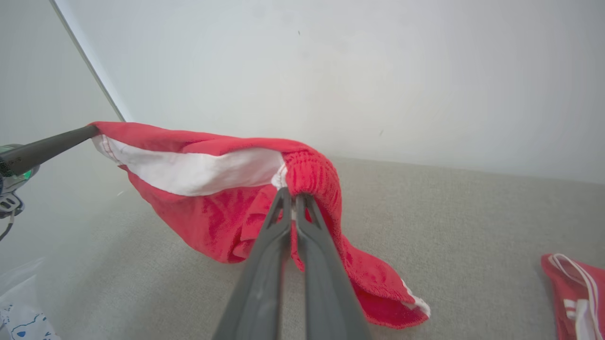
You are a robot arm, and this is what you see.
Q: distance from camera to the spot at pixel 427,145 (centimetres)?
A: 53.2
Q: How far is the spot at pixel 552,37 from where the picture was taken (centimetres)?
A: 33.9
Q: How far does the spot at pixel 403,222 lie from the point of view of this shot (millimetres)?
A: 319
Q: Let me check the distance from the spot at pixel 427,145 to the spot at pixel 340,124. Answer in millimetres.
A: 214
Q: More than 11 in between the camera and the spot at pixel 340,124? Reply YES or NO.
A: YES
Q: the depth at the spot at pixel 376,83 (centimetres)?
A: 50.4
